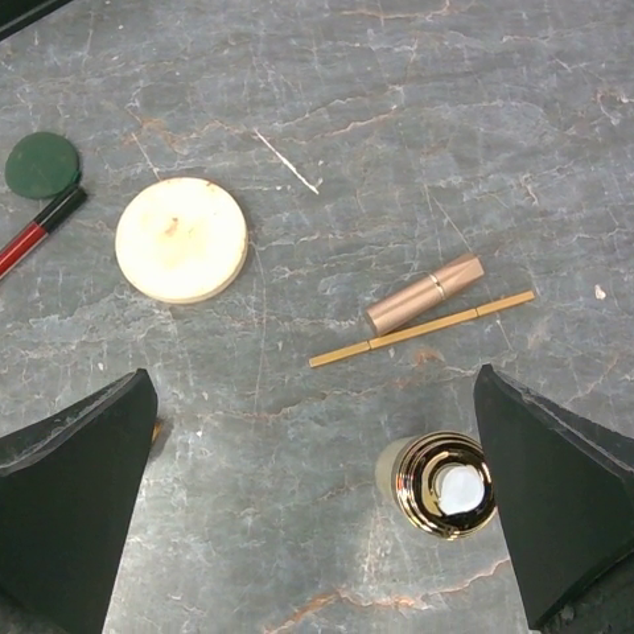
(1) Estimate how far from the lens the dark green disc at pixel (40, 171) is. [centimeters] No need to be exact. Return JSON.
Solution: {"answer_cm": 40}
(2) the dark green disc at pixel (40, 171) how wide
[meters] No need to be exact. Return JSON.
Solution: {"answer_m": 0.05}
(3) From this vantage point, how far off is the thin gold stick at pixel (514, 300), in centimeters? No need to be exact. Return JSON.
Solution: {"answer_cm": 37}
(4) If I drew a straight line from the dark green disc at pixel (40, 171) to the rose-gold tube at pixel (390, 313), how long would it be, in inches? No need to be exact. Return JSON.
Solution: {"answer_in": 10}
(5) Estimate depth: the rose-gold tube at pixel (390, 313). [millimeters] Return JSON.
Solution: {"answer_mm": 360}
